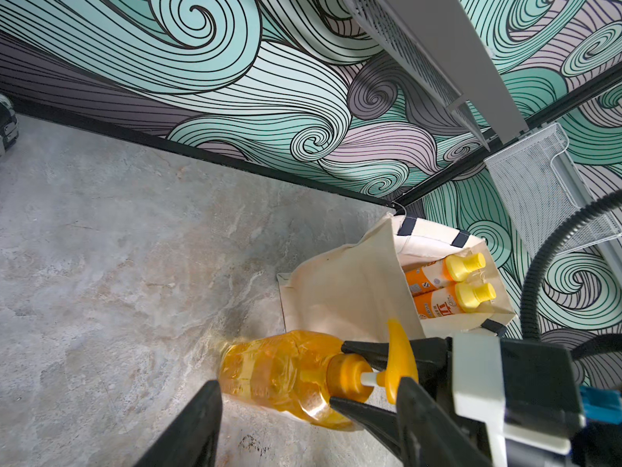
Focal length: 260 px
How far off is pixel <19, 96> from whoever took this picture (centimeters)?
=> Around 34.1 cm
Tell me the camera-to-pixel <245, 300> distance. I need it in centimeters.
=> Around 42.0 cm
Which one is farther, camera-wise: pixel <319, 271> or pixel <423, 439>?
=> Pixel <319, 271>
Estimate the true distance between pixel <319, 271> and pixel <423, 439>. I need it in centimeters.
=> Around 31.6 cm
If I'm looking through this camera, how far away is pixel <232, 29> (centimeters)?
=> Around 34.9 cm
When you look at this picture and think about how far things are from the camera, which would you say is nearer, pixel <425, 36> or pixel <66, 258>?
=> Pixel <425, 36>
